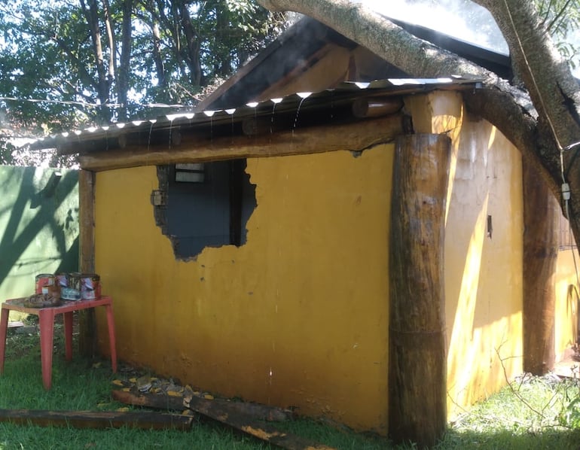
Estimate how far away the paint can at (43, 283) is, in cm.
536.3
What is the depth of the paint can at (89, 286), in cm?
556.2
